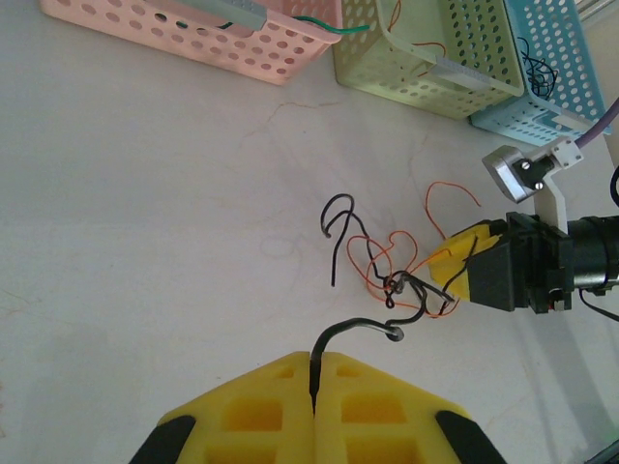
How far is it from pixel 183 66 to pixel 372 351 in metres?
0.288

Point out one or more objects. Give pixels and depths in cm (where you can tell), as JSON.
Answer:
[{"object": "black cable", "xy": [338, 328]}, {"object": "knot", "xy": [398, 284], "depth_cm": 36.0}]

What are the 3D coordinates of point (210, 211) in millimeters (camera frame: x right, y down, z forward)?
(-76, -15, 289)

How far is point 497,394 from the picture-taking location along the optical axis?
0.395 meters

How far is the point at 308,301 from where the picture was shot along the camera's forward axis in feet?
1.022

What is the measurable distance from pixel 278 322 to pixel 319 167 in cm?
14.6

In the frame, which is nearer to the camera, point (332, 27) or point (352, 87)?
point (332, 27)

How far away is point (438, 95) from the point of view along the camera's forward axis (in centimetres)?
41.6

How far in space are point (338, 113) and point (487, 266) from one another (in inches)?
7.94

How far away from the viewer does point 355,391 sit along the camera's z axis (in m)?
0.072

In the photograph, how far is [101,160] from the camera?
259mm

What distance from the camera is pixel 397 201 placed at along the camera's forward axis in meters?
0.392

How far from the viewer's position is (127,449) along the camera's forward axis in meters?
0.225

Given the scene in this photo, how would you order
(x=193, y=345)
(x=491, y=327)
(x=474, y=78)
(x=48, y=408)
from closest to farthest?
(x=48, y=408) < (x=193, y=345) < (x=474, y=78) < (x=491, y=327)

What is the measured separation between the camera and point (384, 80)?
0.385 metres

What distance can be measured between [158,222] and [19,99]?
0.116 metres

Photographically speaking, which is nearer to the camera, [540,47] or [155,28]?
[155,28]

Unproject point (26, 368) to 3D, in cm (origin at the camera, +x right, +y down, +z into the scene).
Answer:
(-15.9, 7.7, 21.1)
